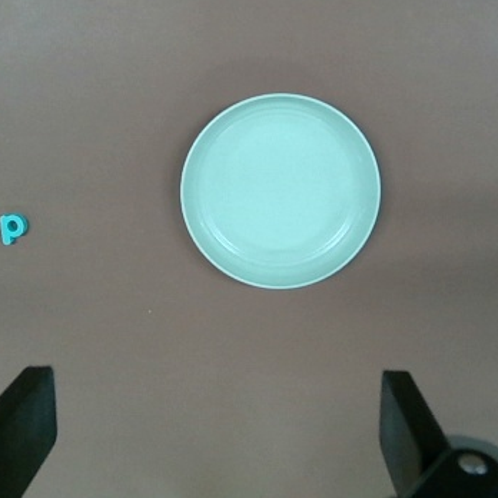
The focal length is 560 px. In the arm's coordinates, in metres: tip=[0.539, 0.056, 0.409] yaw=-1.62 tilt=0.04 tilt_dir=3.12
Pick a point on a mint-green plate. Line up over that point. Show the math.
Mint-green plate: at (279, 185)
Where the gripper would land: (244, 176)
Offset right in the image: about 0.035 m
Offset up in the image: about -0.009 m
Image right, in the arm's axes = (cos(yaw), sin(yaw)) = (cos(-1.62), sin(-1.62)) = (-0.049, -0.999)
Image up, in the arm's axes = (-sin(yaw), cos(yaw)) = (0.999, -0.049)
Move = offset right * image right + offset up * image up = 0.035 * (-0.049, -0.999) + (-0.009) * (0.999, -0.049) = (-0.011, -0.035) m
New position = tip + move = (0.539, 0.056) + (-0.011, -0.035) = (0.528, 0.021) m
Length of the move = sqrt((-0.011)^2 + (-0.035)^2) = 0.037 m
Lined up already (within 0.02 m)? 0.037 >= 0.02, so no
